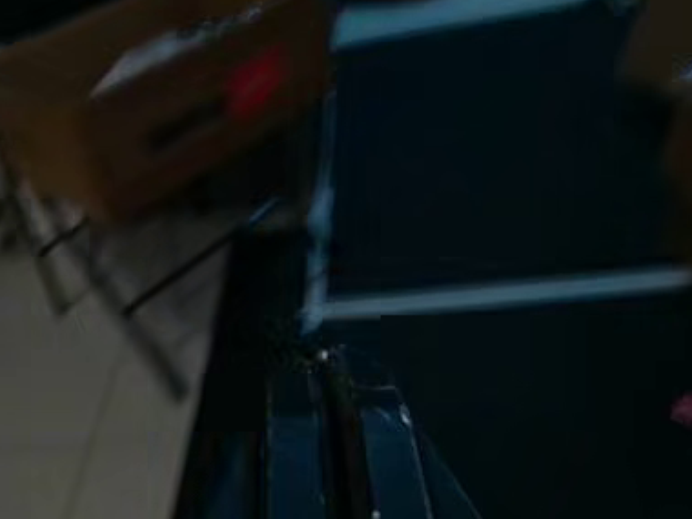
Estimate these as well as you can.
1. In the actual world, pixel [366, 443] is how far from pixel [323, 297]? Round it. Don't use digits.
one hundred twenty-eight centimetres
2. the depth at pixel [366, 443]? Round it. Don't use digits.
eight centimetres
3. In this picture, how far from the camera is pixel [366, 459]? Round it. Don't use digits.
eight centimetres
